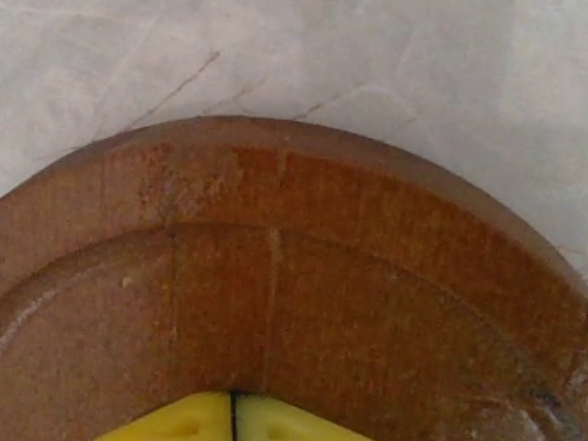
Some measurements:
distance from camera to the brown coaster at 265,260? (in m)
0.077m.
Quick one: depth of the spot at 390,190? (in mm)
71mm.
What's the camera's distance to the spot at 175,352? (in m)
0.083m.
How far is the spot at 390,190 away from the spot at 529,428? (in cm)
3.5cm.
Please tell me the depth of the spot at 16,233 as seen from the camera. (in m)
0.076m.
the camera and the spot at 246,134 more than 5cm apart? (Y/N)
Y.
